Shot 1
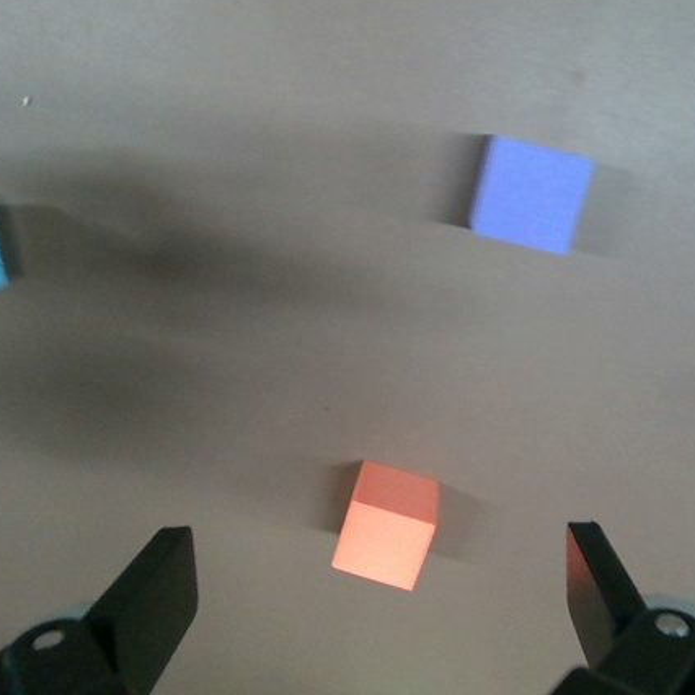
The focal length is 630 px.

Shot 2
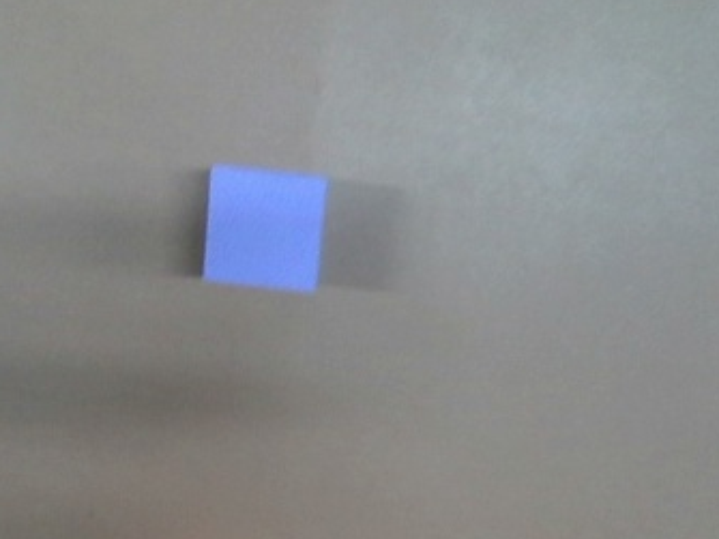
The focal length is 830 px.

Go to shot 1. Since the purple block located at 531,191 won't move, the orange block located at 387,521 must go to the right in the image to meet it.
